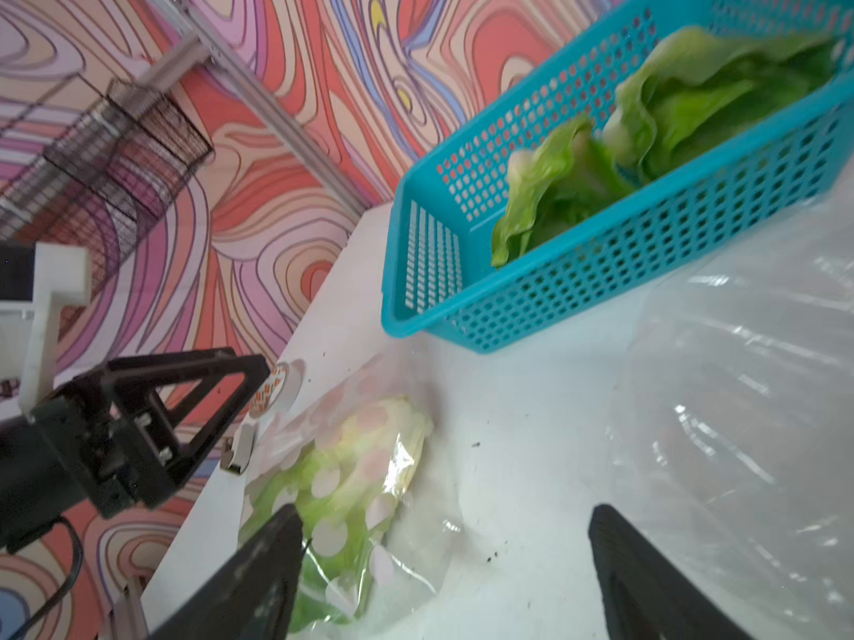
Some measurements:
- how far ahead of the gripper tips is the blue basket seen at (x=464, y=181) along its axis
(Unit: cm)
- Roughly 41.4 cm ahead of the tips.
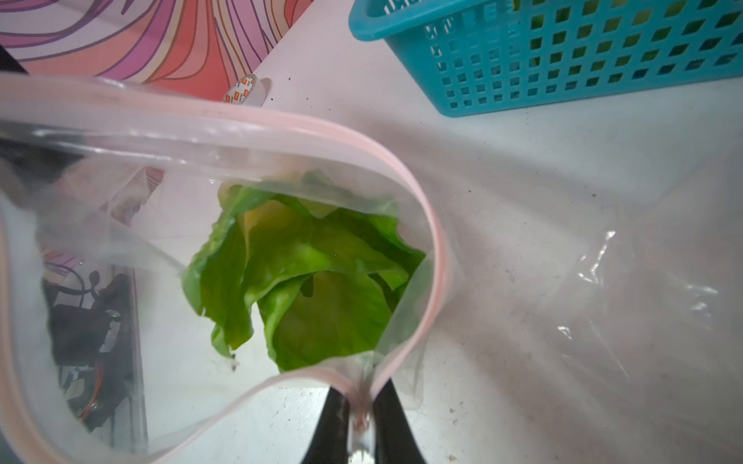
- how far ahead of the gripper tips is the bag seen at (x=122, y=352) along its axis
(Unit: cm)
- Roughly 15.7 cm ahead of the tips.
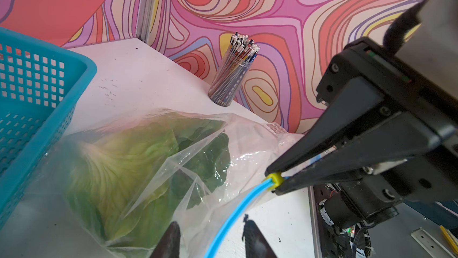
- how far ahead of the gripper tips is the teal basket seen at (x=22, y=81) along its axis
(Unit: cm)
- Roughly 22.2 cm ahead of the tips.
